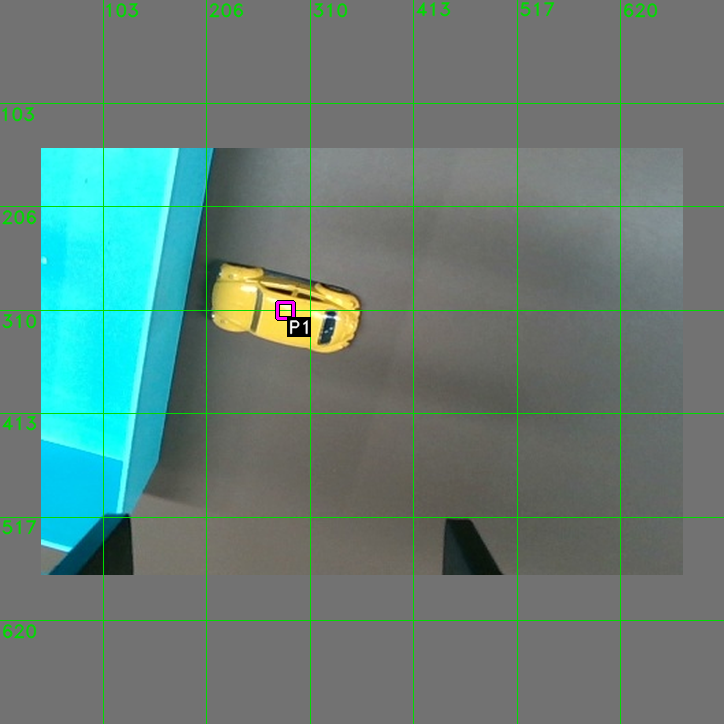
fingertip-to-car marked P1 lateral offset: left by 15 millimeters
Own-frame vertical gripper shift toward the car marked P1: up
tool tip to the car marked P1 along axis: 206 millimeters
